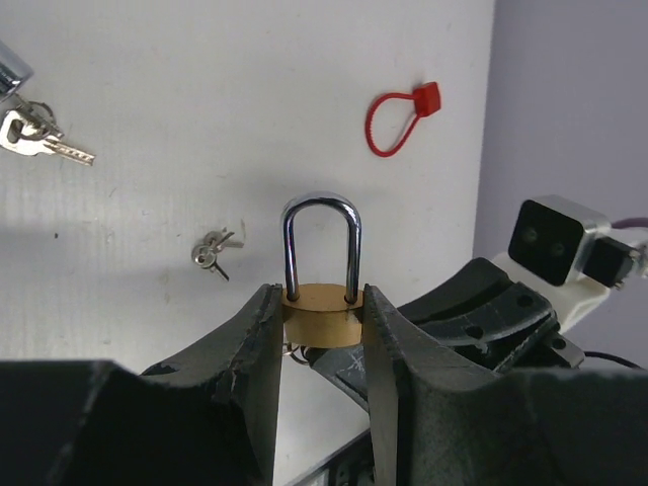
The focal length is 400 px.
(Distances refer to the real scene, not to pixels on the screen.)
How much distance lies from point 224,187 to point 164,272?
0.070 meters

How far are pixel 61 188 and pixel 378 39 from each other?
32.5 centimetres

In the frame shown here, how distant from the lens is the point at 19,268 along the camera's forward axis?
0.188 meters

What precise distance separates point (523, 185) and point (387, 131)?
1.134ft

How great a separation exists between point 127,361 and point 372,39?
352 millimetres

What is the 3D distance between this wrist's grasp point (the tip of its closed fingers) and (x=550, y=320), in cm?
12.5

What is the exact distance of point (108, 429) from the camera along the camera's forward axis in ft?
0.125

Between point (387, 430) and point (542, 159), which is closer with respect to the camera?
point (387, 430)

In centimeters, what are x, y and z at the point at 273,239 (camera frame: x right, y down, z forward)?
(-4.0, -0.6, 31.4)

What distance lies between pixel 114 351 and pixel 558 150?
66.0 centimetres

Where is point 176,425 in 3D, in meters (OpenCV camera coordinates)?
(-0.019, 0.023, 0.051)

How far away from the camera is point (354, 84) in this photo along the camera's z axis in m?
0.374

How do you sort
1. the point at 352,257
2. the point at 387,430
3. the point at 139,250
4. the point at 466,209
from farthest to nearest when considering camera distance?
the point at 466,209
the point at 139,250
the point at 352,257
the point at 387,430

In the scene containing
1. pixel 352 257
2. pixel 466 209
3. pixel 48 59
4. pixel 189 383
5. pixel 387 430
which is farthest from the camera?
pixel 466 209

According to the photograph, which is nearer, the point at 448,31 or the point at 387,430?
the point at 387,430

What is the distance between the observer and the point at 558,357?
0.192 metres

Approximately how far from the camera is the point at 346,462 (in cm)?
42.5

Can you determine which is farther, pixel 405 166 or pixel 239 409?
pixel 405 166

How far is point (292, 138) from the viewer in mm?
318

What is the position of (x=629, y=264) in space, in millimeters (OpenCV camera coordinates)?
(159, 9, 205)

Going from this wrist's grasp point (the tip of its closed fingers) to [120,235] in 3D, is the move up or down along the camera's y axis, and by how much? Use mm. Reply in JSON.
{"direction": "up", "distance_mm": 25}

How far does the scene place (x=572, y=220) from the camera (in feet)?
0.684

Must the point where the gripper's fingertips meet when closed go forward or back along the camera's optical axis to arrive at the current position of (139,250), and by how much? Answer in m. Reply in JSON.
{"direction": "forward", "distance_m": 0.082}

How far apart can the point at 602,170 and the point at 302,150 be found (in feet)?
1.649

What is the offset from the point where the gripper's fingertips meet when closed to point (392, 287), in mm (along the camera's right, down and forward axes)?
(80, 29, 318)

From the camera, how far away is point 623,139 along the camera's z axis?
1.858ft

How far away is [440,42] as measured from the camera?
501 millimetres
